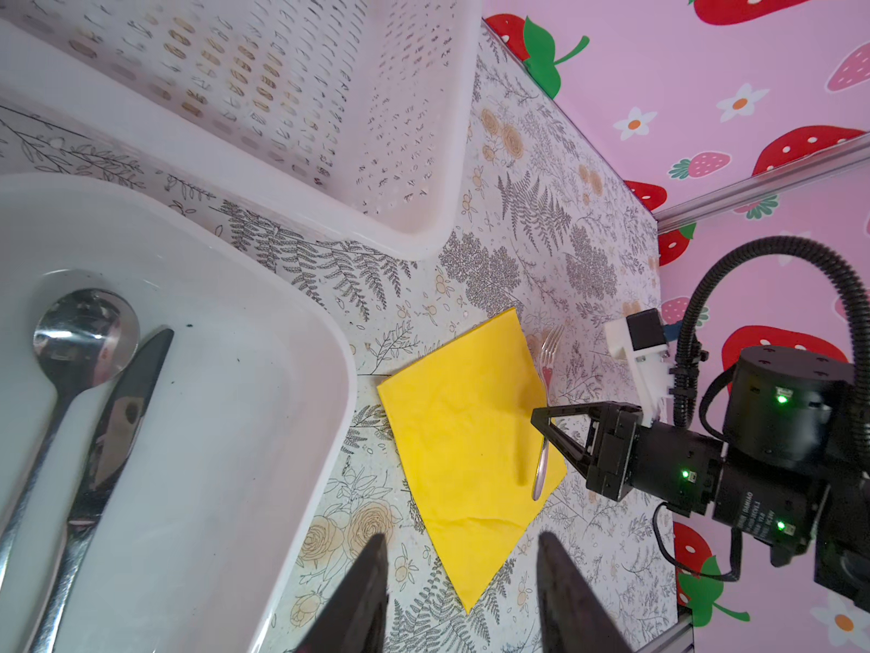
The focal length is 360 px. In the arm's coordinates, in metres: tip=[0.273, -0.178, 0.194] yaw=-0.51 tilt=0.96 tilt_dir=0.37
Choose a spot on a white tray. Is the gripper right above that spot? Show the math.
White tray: at (320, 339)
Where the gripper would land: (263, 482)
Error right in the picture ≈ 0.010 m
Error up in the picture ≈ 0.077 m
Picture right, in the arm's axes = (cos(yaw), sin(yaw)) = (cos(-0.51), sin(-0.51)) = (0.873, -0.488)
Picture up, in the arm's axes = (-sin(yaw), cos(yaw)) = (0.488, 0.873)
Move = error right * picture right + error up * picture up = 0.010 * (0.873, -0.488) + 0.077 * (0.488, 0.873) = (0.046, 0.062) m
Goal = tip + move = (0.273, -0.178) + (0.046, 0.062) = (0.319, -0.116) m
Distance to move = sqrt(0.046^2 + 0.062^2) = 0.077 m
Lined up (within 0.02 m)? 0.077 >= 0.02, so no
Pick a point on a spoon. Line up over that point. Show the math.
Spoon: at (85, 333)
Where the gripper would land: (263, 482)
Error right in the picture ≈ -0.086 m
Error up in the picture ≈ 0.072 m
Picture right, in the arm's axes = (cos(yaw), sin(yaw)) = (cos(-0.51), sin(-0.51)) = (0.873, -0.488)
Picture up, in the arm's axes = (-sin(yaw), cos(yaw)) = (0.488, 0.873)
Move = error right * picture right + error up * picture up = -0.086 * (0.873, -0.488) + 0.072 * (0.488, 0.873) = (-0.040, 0.105) m
Goal = tip + move = (0.273, -0.178) + (-0.040, 0.105) = (0.233, -0.073) m
Distance to move = sqrt((-0.040)^2 + 0.105^2) = 0.112 m
Already lined up (within 0.02 m)? 0.112 >= 0.02, so no
